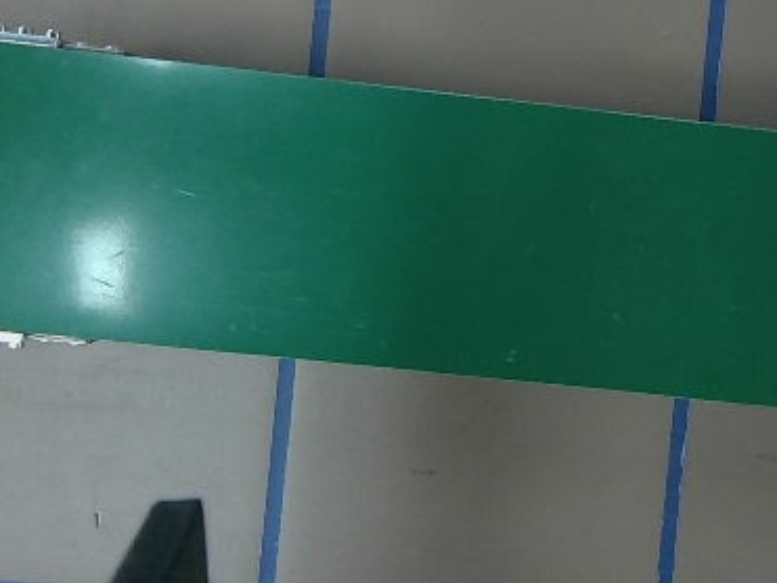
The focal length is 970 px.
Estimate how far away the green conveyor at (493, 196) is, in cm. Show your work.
Real span ≈ 14.6 cm
Endpoints: (478, 374), (502, 101)
Span in the image = √((502 - 478)² + (374 - 101)²) = 274 px
Distance from the camera = focal length × real span / span in the image = 970 × 14.6 / 274 = 51.7 cm
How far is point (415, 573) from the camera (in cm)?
58.3
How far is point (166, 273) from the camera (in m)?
0.508
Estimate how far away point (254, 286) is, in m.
0.510
